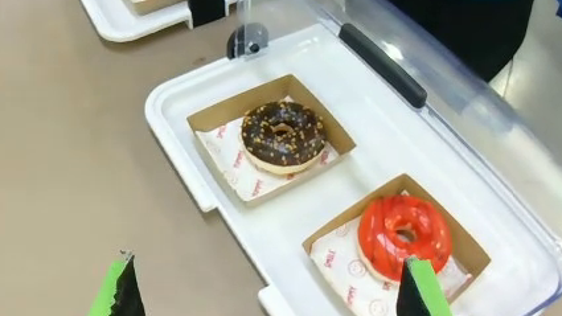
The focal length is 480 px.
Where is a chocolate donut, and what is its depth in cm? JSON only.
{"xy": [283, 135], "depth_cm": 51.2}
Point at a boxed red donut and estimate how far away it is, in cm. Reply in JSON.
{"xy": [366, 294], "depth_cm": 43.3}
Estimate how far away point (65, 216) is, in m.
0.485
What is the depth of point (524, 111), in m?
1.805
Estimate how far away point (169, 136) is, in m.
0.519
